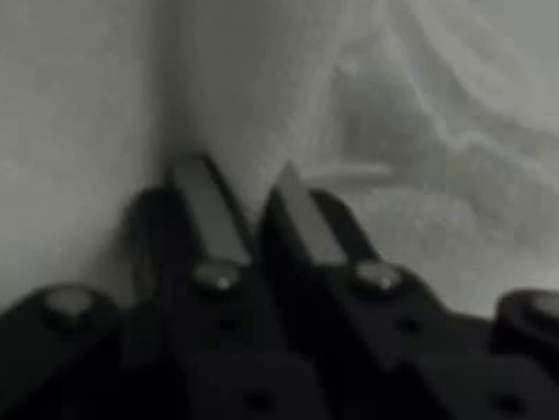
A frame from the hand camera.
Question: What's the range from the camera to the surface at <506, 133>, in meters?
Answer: 0.191

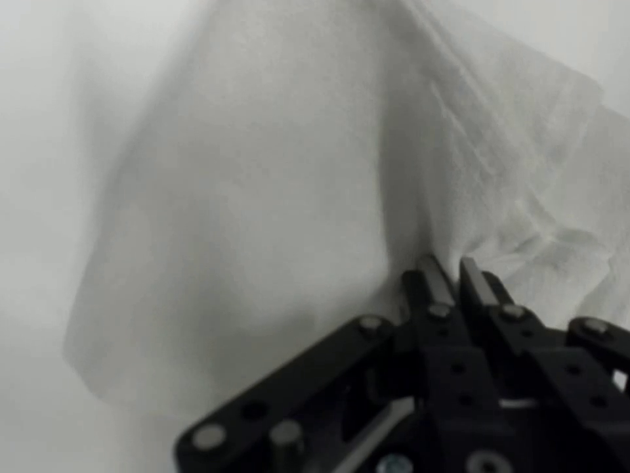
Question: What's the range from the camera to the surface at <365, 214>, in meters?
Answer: 0.171

